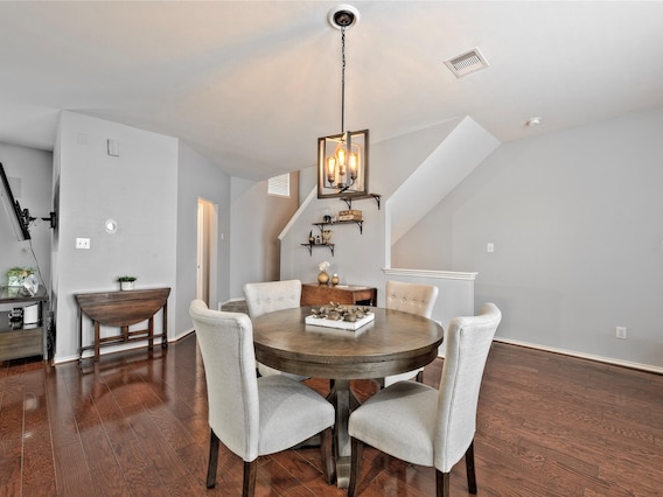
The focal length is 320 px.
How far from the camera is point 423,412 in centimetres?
142

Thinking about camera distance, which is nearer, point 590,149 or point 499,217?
point 590,149

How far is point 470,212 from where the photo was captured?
4245 millimetres

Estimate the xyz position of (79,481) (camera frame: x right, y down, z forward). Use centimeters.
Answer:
(-123, 114, 163)

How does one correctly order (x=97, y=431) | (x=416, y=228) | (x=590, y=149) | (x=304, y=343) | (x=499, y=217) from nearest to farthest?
(x=304, y=343), (x=97, y=431), (x=590, y=149), (x=499, y=217), (x=416, y=228)

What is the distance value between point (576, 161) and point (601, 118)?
0.46 metres

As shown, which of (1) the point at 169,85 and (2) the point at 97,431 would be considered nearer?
(2) the point at 97,431

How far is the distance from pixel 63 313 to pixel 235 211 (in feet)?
11.1

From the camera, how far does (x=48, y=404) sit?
2.45 m

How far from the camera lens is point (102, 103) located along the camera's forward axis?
3.15m

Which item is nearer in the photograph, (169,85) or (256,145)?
(169,85)

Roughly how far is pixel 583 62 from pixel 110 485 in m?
3.87

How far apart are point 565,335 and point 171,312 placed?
15.0 feet

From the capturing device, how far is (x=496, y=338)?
404 centimetres

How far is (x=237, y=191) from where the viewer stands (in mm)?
6295

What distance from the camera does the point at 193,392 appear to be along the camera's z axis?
2.62 metres

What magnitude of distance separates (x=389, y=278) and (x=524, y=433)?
85.2 inches

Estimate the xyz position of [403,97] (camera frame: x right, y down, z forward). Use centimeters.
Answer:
(65, -136, 289)

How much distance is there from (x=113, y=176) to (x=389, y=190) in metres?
3.09

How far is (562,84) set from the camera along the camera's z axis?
2.59m

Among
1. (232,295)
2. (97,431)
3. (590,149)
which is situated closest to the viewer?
(97,431)

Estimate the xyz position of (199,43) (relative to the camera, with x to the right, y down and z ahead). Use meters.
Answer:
(-0.88, -1.36, 2.18)

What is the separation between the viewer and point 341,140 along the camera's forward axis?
2022 millimetres
